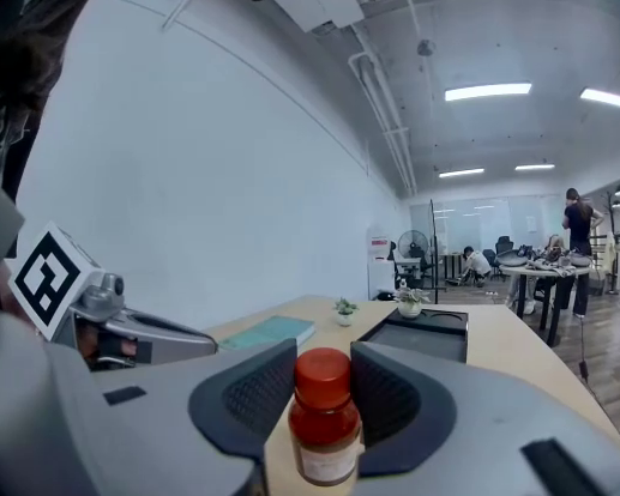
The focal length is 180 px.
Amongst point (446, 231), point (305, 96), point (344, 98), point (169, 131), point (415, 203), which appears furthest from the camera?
point (415, 203)

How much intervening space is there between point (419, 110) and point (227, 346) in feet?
13.921

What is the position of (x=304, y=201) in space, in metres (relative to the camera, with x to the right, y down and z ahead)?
(-0.043, -0.322, 1.240)

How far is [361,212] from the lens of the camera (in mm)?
2203

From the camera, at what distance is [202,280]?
2.129 ft

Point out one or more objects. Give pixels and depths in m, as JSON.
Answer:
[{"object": "red cap", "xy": [324, 375], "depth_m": 0.093}]

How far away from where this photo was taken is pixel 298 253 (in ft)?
3.758

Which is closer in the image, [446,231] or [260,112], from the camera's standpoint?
[260,112]

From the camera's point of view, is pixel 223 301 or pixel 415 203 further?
pixel 415 203

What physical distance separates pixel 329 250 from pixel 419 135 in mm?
3897

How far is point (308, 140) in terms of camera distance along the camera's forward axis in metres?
1.341

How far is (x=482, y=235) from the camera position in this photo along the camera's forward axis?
11.803 ft

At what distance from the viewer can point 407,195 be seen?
474.5cm

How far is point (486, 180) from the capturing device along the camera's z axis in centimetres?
357.4

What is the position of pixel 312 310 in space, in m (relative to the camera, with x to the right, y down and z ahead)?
(0.009, 0.286, 0.794)

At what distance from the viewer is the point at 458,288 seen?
3.458 m

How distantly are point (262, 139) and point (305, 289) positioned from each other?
0.957m

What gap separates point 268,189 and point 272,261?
397 mm
